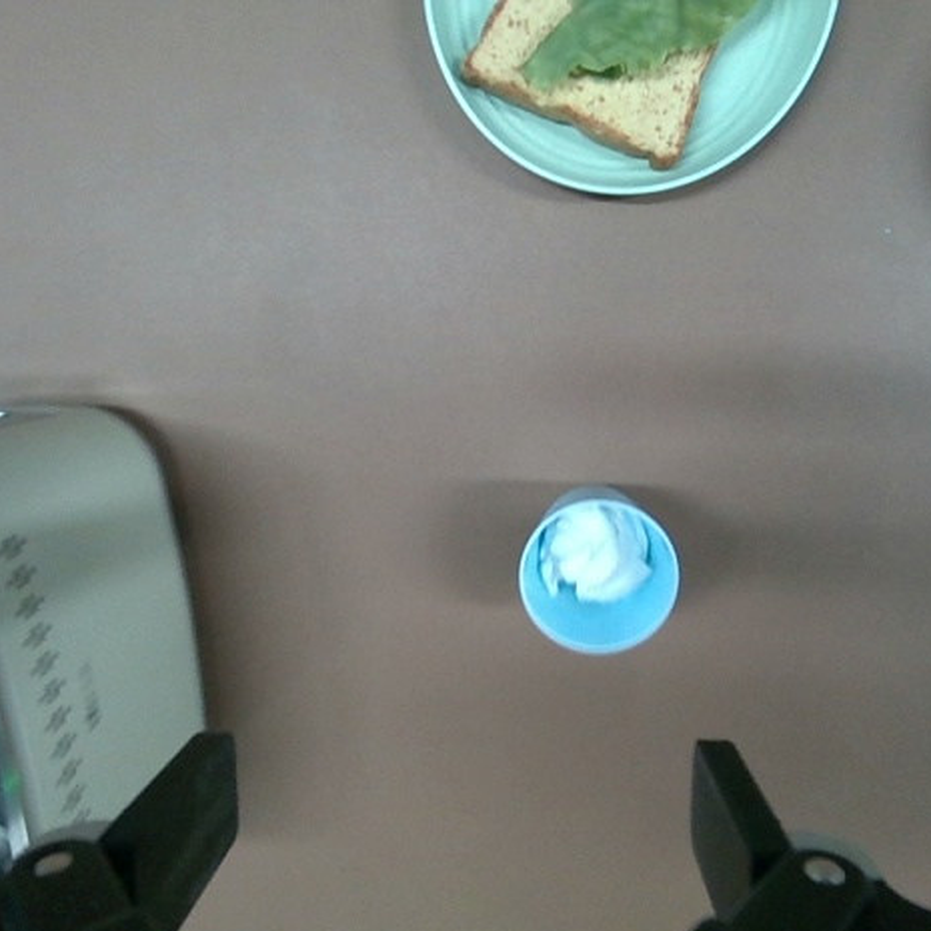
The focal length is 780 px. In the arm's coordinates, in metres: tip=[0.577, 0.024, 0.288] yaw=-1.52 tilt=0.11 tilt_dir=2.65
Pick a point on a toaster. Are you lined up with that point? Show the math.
Toaster: pixel (35, 679)
Going straight down, the gripper lands at: (526, 501)
Gap right in the image ≈ -0.204 m
Gap up in the image ≈ -0.045 m
Image right, in the arm's axes = (cos(yaw), sin(yaw)) = (cos(-1.52), sin(-1.52)) = (0.051, -0.999)
Image up, in the arm's axes = (-sin(yaw), cos(yaw)) = (0.999, 0.051)
Move = gap right × image right + gap up × image up = -0.204 × (0.051, -0.999) + (-0.045) × (0.999, 0.051) = (-0.055, 0.202) m
New position = tip + move = (0.577, 0.024) + (-0.055, 0.202) = (0.522, 0.226) m
Length of the move = √((-0.055)² + 0.202²) = 0.209 m
Lined up (within 0.02 m)? 0.209 ≥ 0.02, so no
